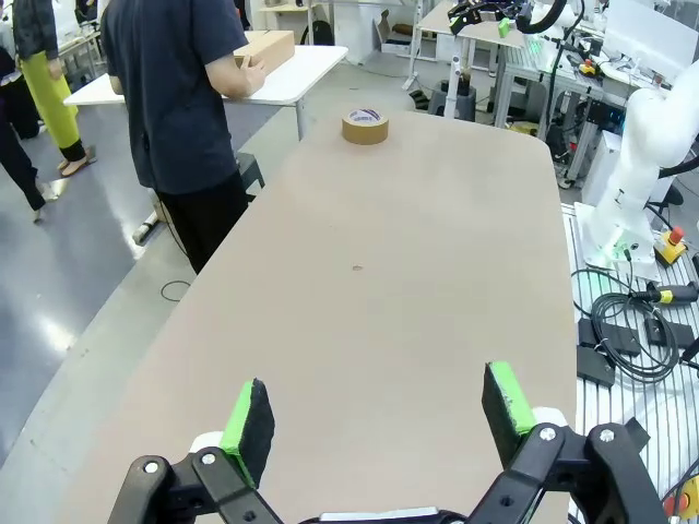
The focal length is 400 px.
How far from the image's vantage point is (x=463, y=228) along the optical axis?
683mm

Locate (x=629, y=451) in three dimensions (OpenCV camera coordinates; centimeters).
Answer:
(7.1, 4.7, 7.4)

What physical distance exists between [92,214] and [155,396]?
7.314 feet

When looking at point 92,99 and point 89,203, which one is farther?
point 89,203

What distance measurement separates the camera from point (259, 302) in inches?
22.62

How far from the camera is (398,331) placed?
539 mm

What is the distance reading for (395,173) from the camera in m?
0.801

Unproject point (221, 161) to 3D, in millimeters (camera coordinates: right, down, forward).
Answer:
(-343, -287, 1006)

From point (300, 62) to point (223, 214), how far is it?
0.676 metres

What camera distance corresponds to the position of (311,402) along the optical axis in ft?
1.541

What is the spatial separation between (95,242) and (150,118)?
1.475 m

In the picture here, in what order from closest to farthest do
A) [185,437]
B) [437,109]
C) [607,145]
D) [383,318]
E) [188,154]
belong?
1. [185,437]
2. [383,318]
3. [188,154]
4. [607,145]
5. [437,109]

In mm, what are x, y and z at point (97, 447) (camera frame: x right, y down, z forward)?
(-331, 238, 409)

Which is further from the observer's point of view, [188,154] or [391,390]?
[188,154]

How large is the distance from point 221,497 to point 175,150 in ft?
3.327

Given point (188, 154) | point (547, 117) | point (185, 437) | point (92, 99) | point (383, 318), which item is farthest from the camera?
point (547, 117)

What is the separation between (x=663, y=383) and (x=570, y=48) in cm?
252.3

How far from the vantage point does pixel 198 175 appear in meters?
0.995

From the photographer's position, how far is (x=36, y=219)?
7.072 ft

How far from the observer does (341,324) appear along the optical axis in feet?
1.794

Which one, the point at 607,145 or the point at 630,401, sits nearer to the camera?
the point at 630,401

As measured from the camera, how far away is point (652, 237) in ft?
2.516

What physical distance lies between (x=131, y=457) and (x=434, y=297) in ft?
1.570
